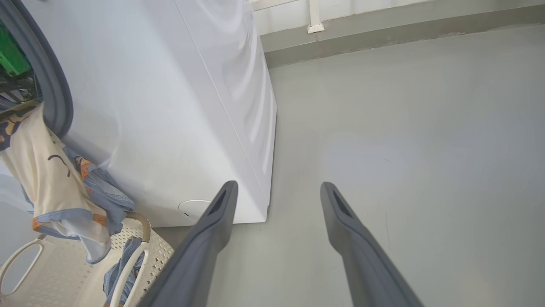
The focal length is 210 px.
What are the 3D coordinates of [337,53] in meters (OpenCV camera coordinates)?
(0.250, -0.378, 0.810)

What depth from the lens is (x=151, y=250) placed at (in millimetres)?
337

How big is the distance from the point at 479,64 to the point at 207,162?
80.2 cm

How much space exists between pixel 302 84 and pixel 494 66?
1.821 feet

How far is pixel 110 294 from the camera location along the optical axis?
325mm

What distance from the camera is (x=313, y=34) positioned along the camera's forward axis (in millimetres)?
836

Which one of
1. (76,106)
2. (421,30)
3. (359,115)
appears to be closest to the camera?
(76,106)

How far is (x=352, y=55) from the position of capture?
2.578ft

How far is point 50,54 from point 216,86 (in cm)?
16.9

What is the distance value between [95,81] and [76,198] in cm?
17.5

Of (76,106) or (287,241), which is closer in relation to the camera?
(76,106)

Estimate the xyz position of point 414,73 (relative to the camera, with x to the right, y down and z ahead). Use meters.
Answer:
(0.431, -0.236, 0.630)

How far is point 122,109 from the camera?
0.709 feet

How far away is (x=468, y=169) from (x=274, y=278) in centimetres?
42.2

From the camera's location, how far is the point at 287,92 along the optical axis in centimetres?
73.3

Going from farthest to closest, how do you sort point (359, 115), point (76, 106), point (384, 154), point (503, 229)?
point (359, 115) > point (384, 154) > point (503, 229) > point (76, 106)

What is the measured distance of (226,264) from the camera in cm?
39.7

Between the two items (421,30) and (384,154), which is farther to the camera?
(421,30)

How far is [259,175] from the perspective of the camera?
396 millimetres

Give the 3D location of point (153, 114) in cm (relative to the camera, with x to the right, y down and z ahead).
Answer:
(-12.5, -3.8, 21.7)

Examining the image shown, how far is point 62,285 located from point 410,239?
68.0 centimetres

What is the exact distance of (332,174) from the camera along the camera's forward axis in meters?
0.469

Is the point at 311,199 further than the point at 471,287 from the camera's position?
Yes
